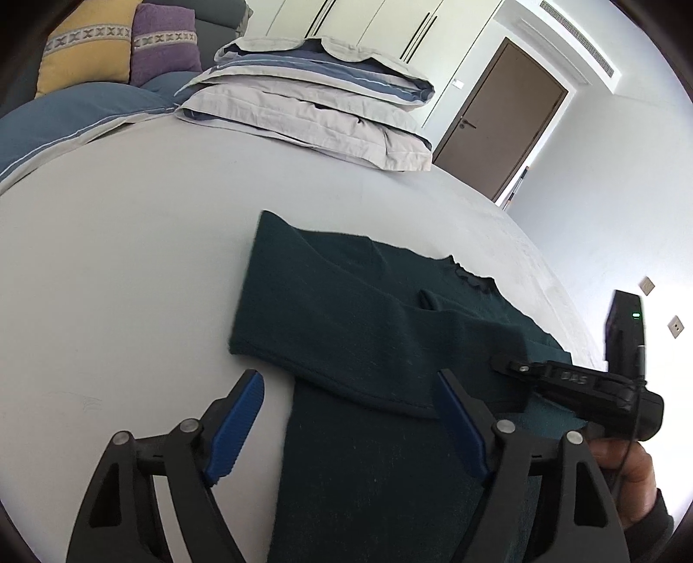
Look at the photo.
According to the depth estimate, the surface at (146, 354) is 144 millimetres from the camera.
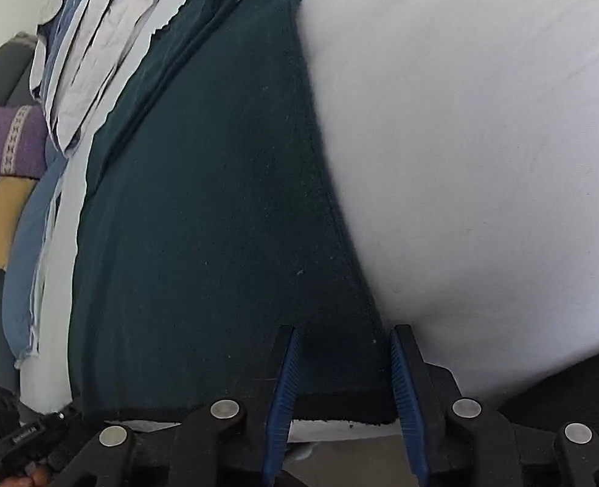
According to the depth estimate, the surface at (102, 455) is 62 millimetres from the camera.
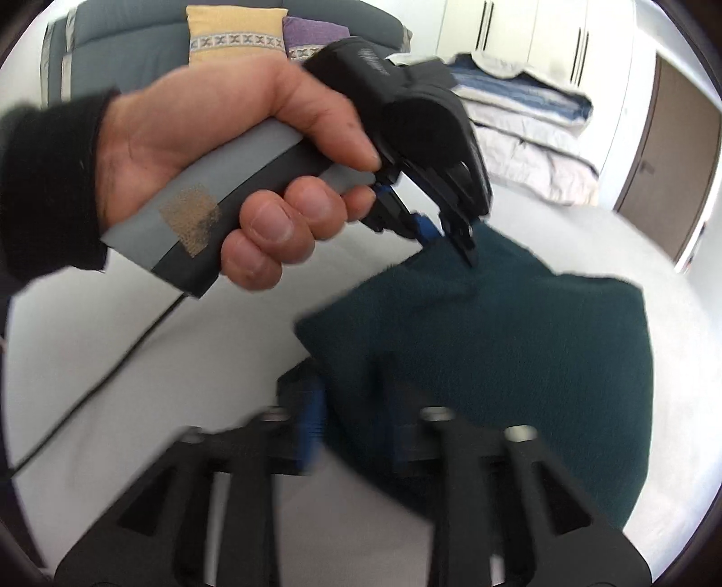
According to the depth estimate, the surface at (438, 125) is 103 millimetres from the camera.
